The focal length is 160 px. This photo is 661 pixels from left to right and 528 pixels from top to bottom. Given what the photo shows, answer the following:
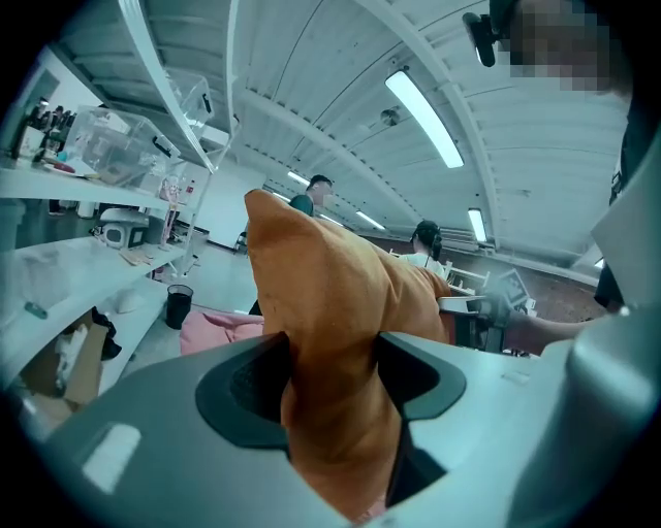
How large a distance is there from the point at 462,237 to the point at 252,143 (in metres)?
5.888

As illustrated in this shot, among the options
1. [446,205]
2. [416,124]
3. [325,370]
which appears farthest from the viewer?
[446,205]

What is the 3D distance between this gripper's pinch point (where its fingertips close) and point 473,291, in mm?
4492

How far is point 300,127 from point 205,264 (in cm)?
306.6

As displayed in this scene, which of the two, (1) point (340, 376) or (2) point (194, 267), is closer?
(1) point (340, 376)

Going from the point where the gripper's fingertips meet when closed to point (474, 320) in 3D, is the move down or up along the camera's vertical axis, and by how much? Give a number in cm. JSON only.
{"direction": "down", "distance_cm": 5.1}

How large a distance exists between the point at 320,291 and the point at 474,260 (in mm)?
5075

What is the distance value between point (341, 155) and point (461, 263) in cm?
411.8

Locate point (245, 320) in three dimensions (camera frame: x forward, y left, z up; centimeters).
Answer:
(46.2, 29.1, -19.7)

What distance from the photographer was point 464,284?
3325 millimetres

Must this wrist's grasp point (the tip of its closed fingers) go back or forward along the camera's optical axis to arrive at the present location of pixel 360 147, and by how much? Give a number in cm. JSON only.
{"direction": "forward", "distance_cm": 219.9}

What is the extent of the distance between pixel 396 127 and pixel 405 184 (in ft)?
4.521

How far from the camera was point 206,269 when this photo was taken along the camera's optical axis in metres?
2.447

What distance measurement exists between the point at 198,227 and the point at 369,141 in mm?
5249

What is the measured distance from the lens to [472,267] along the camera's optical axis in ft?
11.099

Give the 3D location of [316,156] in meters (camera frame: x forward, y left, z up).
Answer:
(3.001, 0.353, 2.267)

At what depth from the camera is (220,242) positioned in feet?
14.810

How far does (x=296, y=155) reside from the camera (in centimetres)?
319.1

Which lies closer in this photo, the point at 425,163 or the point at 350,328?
the point at 350,328

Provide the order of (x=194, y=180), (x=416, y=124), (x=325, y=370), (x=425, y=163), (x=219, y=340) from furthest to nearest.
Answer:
(x=194, y=180) → (x=425, y=163) → (x=416, y=124) → (x=219, y=340) → (x=325, y=370)

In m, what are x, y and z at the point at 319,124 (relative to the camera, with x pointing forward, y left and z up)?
(2.027, 0.212, 2.191)

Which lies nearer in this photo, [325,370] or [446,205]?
[325,370]

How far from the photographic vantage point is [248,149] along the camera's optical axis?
3.338m

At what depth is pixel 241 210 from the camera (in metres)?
4.645

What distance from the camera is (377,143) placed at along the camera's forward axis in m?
2.060

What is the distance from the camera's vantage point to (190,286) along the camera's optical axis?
1732mm

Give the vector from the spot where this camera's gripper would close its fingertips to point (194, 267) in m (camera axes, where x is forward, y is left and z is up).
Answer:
(2.164, 2.487, -0.067)
